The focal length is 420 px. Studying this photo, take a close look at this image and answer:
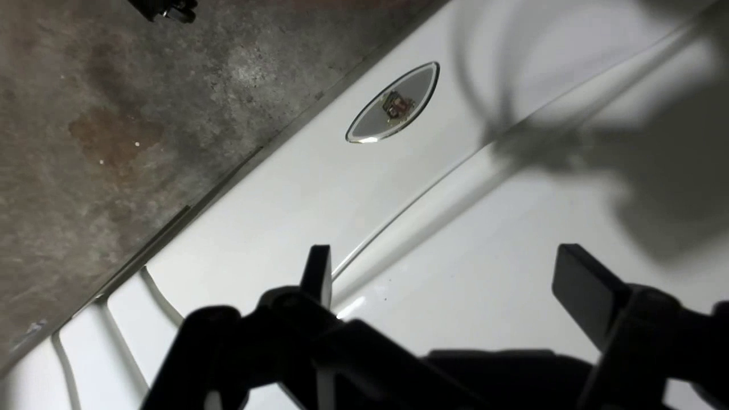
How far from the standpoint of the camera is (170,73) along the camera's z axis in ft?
3.807

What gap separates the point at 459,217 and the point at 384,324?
11.0cm

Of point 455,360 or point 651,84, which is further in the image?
point 651,84

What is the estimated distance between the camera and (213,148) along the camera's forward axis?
4.059ft

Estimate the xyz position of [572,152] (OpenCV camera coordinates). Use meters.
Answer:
(0.150, -0.041, 0.306)

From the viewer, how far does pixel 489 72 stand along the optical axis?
32.1cm

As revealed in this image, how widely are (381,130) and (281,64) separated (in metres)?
0.911

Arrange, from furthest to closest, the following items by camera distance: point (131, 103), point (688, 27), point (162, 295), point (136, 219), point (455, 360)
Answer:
point (136, 219), point (131, 103), point (162, 295), point (688, 27), point (455, 360)

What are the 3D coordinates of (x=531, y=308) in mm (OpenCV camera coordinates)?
(120, 74, 307)

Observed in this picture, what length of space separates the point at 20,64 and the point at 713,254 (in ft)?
4.984

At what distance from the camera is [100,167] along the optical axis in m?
1.247

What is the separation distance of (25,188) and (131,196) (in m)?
0.307

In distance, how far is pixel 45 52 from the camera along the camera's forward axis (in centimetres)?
113.5

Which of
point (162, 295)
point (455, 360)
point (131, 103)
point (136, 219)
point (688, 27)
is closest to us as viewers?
point (455, 360)

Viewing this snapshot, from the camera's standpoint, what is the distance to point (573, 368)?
0.303 ft

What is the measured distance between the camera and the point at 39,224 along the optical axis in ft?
4.261

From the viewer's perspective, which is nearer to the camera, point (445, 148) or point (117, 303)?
point (445, 148)

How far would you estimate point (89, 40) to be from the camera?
112.7 cm

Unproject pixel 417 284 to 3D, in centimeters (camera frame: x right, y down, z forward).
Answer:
(4.1, 6.3, 34.0)

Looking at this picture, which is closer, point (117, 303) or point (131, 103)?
point (117, 303)

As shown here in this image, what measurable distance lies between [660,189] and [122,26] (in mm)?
1283

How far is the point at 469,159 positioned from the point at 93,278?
1460 mm

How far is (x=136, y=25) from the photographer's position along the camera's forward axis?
3.665 ft
